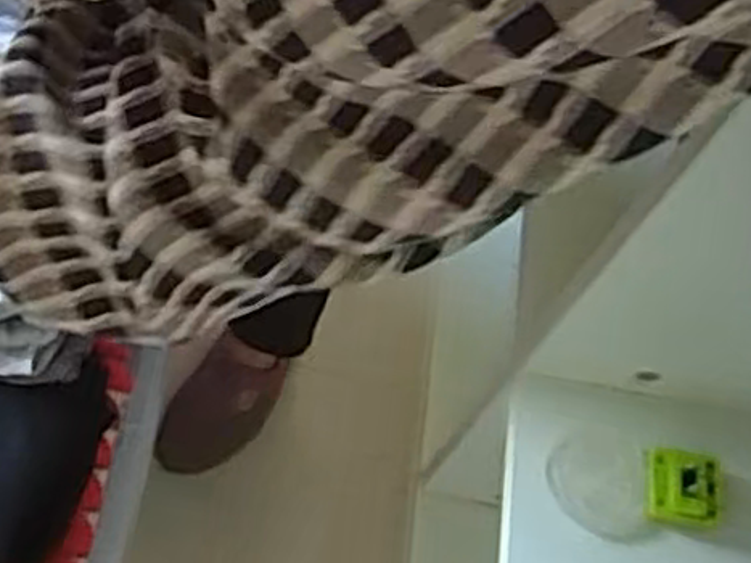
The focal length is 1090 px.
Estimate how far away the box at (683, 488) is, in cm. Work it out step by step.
Edge pixels: (681, 449), (682, 528)
Actual span ≈ 4.7 cm
Span in the image = √((682 - 681)² + (528 - 449)²) = 79 px
Distance = focal length · actual span / span in the image = 1090 · 4.7 / 79 = 64.8 cm
